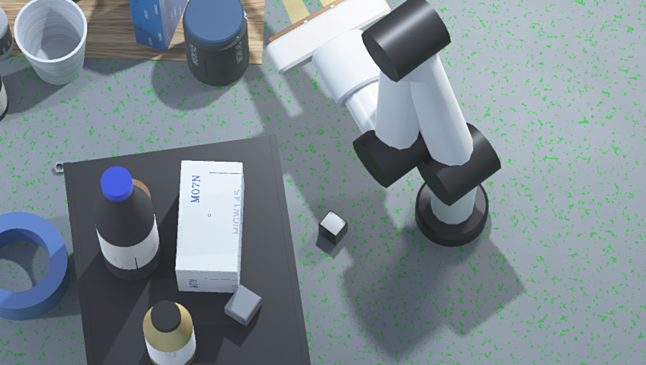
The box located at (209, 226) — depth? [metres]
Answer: 2.69
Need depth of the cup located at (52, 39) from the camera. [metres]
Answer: 3.12
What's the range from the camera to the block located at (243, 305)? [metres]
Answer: 2.71
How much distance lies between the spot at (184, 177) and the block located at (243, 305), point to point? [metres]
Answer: 0.15
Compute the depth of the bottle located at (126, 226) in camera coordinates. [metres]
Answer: 2.60
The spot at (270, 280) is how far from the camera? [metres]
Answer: 2.75
